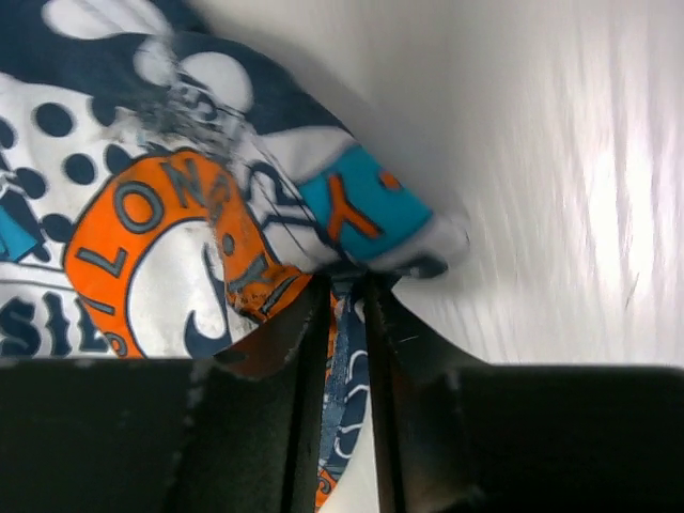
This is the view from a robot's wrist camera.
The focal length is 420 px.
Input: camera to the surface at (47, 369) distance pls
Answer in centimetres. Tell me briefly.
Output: The surface at (47, 369) sits 3.2 centimetres from the camera.
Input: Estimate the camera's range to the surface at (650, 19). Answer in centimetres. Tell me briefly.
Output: The surface at (650, 19) appears at a camera distance of 11.8 centimetres.
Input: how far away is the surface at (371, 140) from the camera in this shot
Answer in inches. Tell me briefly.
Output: The distance from the camera to the surface at (371, 140) is 6.0 inches.
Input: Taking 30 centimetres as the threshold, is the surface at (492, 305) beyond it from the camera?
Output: no
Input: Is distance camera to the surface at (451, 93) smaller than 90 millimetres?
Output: no
